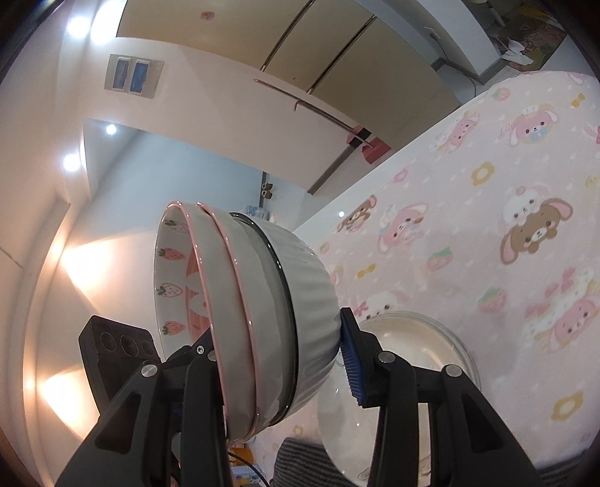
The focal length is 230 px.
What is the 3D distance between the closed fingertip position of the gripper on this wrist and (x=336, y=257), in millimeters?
275

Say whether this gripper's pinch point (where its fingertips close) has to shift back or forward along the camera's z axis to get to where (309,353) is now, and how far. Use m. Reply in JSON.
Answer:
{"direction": "back", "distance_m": 0.047}

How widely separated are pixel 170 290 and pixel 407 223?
27.8 centimetres

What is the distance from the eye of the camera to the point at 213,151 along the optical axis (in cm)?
166.4

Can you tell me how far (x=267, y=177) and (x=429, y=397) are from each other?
3823mm

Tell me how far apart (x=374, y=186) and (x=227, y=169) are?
11.122 ft

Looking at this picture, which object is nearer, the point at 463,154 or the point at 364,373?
the point at 364,373

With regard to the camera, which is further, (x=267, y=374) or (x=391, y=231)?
(x=391, y=231)

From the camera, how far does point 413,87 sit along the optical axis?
797 mm

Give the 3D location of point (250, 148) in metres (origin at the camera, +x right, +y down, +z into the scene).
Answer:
(-0.391, -0.826, 1.674)

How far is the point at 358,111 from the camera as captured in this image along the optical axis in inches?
37.63

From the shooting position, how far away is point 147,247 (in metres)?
2.217

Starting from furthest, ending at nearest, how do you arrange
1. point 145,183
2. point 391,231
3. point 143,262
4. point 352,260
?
point 145,183
point 143,262
point 352,260
point 391,231

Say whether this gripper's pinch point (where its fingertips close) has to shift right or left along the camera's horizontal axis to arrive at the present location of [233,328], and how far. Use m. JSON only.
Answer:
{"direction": "left", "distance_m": 0.021}

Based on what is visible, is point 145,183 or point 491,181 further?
point 145,183

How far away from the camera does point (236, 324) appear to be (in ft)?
0.217

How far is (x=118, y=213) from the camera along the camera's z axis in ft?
6.921

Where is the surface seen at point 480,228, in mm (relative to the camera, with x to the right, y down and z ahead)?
(190, -26, 187)

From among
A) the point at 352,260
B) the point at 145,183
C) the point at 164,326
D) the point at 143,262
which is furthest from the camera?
the point at 145,183

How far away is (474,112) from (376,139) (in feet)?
4.278

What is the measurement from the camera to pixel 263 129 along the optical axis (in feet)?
4.992

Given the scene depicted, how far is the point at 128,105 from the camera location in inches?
44.75

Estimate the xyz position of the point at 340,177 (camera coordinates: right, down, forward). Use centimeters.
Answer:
(33.1, -61.3, 178.0)

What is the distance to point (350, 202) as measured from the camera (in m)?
0.402

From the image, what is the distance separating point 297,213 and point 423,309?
213.4 cm

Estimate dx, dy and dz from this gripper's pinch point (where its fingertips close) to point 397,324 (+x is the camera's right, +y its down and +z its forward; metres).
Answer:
(0.099, 0.037, 0.083)

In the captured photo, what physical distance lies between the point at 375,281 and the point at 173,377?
0.282 metres
